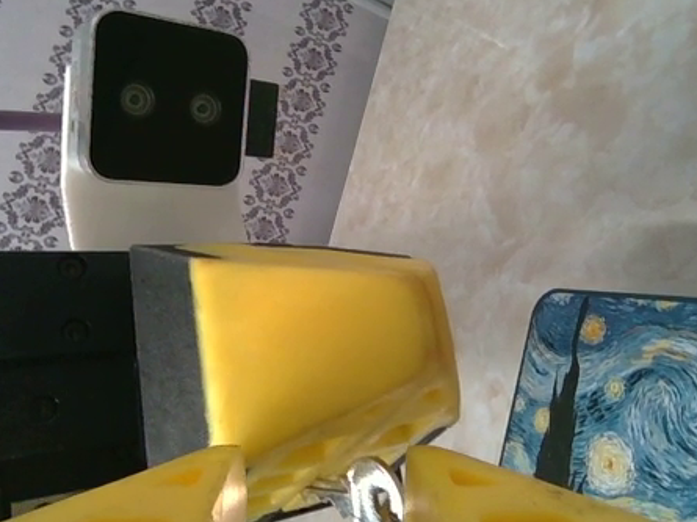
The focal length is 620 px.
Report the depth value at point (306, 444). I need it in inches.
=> 3.8 in.
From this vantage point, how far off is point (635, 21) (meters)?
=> 0.402 m.
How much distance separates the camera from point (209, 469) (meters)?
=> 0.081 m.
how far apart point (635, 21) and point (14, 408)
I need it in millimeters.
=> 421 mm.
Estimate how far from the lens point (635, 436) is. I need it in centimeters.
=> 23.7 cm.
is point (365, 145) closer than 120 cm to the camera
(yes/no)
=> Yes.
